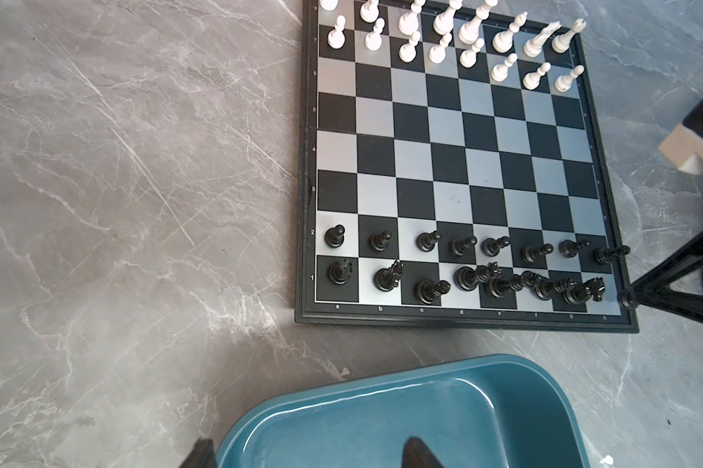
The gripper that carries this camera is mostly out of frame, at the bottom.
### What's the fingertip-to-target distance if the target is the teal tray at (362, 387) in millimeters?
123

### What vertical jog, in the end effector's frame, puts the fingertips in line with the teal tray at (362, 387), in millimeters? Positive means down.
71

